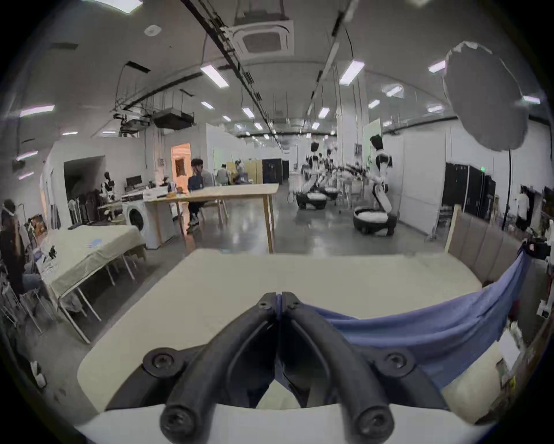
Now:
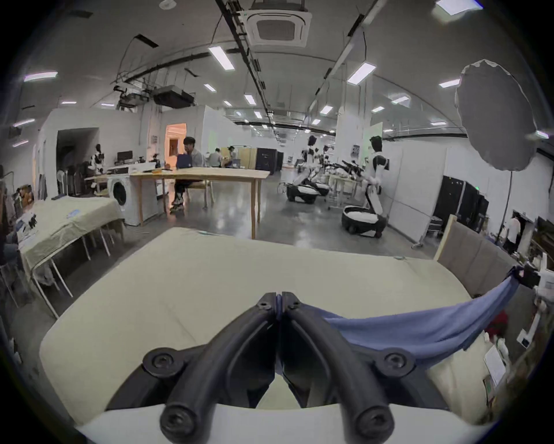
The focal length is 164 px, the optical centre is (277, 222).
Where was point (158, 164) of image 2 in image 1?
[169, 187]
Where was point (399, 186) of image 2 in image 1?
[405, 180]
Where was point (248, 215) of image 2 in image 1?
[262, 227]
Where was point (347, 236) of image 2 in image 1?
[361, 237]
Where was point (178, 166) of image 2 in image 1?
[191, 189]
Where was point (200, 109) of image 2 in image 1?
[201, 127]
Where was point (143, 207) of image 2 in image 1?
[161, 230]
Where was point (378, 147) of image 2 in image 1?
[380, 145]
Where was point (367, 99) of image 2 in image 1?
[361, 95]
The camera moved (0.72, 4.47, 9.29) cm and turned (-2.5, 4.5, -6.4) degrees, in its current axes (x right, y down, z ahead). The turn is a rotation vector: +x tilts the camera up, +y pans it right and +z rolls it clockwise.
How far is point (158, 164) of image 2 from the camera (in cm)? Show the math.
In image 1: (169, 187)
Lens distortion: too large to triangulate
Estimated depth ≈ 269.4 cm
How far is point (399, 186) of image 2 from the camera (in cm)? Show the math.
In image 1: (405, 180)
Lens distortion: too large to triangulate
Estimated depth ≈ 252.7 cm
